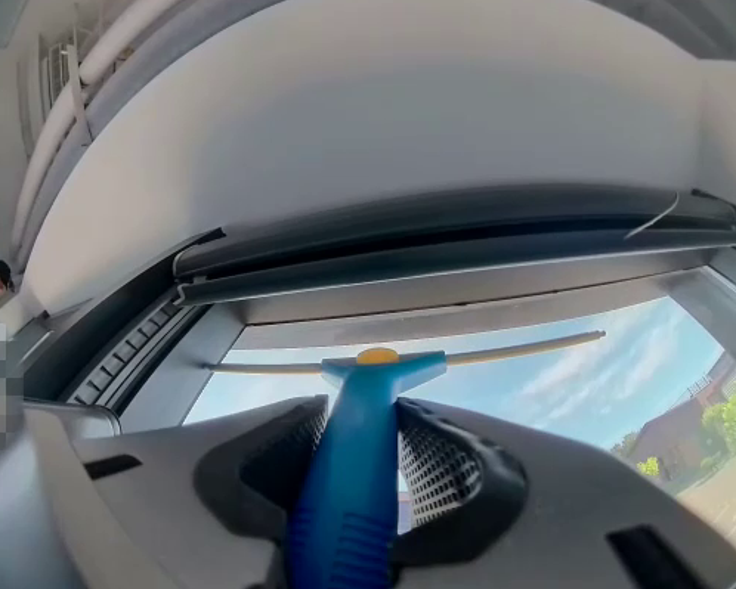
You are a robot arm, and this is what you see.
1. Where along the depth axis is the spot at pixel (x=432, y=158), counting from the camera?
8.5 in
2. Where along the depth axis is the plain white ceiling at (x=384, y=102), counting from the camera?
7.4 in
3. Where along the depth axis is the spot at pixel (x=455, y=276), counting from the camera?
7.6 in
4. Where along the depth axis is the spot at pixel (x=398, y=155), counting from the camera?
8.6 in
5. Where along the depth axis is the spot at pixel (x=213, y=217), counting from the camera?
10.3 in
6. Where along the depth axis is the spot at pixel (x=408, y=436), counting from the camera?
3.7 in
